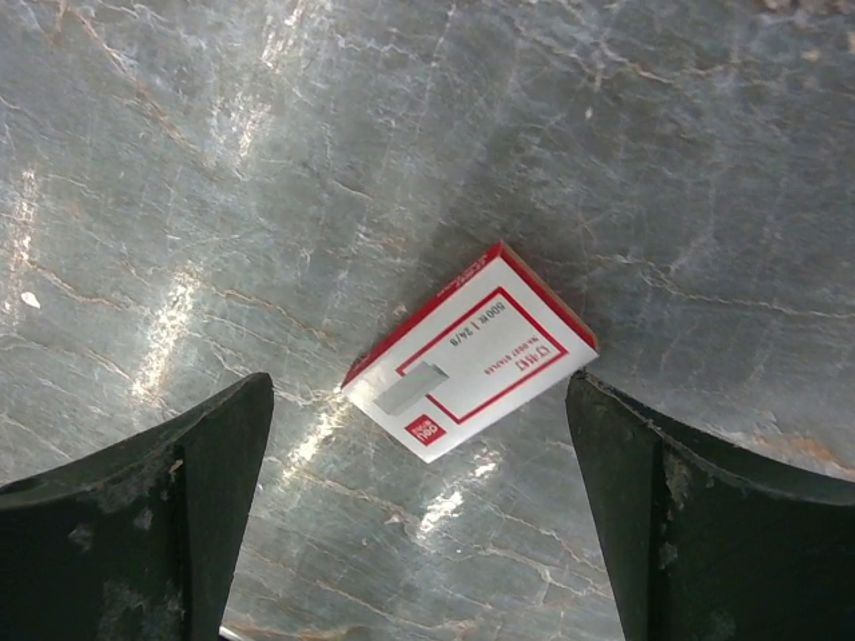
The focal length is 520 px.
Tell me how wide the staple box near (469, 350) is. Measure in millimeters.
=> About 41 mm, judging by the image.
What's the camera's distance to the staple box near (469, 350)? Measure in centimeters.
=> I'd say 14.6 cm.
